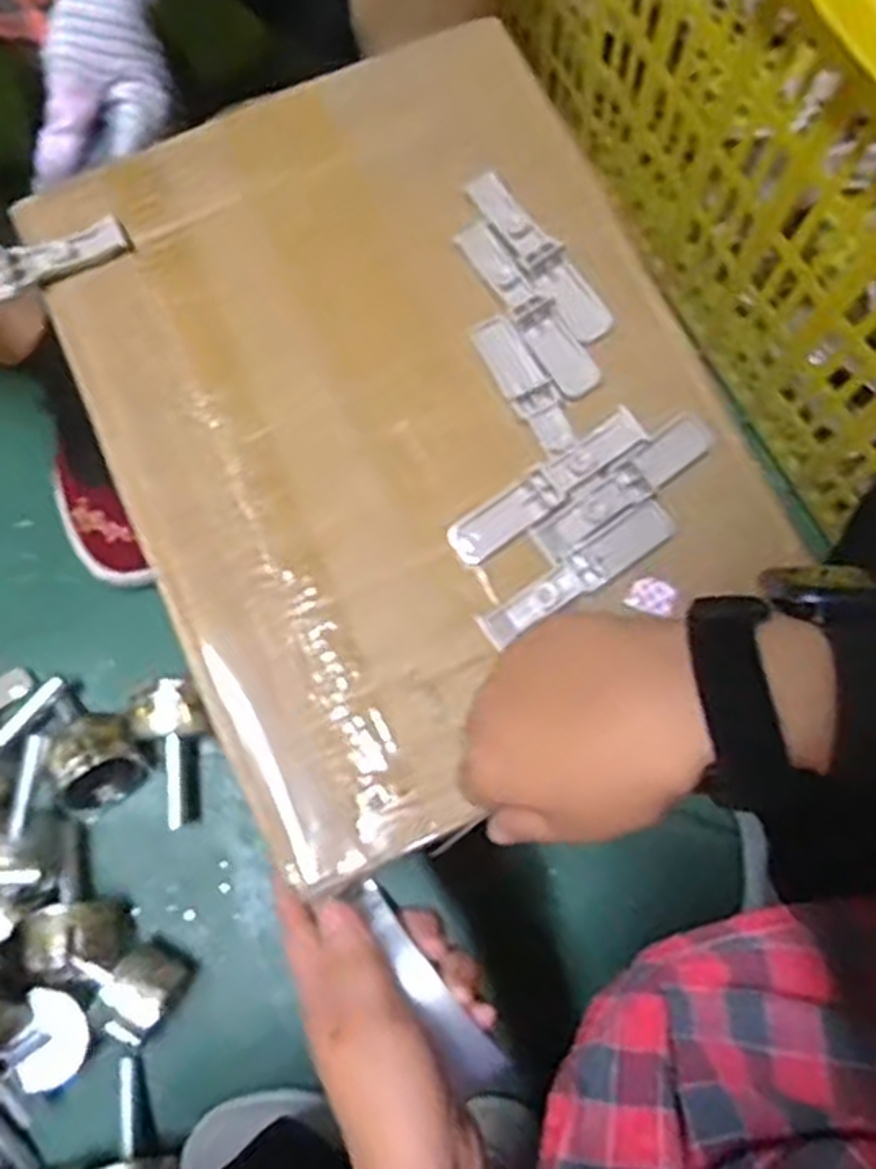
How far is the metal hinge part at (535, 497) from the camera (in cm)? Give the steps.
Edge pixels: (456, 552), (638, 421)
Physical size: about 10.1 cm
Size in pixels = sqrt((638 - 456)^2 + (552 - 421)^2) = 224 px
Focal length: about 960 px
Depth = focal length * physical size / size in pixels = 960 * 10.1 / 224 = 43.3 cm
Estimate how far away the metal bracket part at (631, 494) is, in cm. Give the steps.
Edge pixels: (541, 547), (709, 429)
Physical size: about 9.3 cm
Size in pixels = sqrt((709 - 541)^2 + (547 - 429)^2) = 205 px
Depth = focal length * physical size / size in pixels = 960 * 9.3 / 205 = 43.6 cm
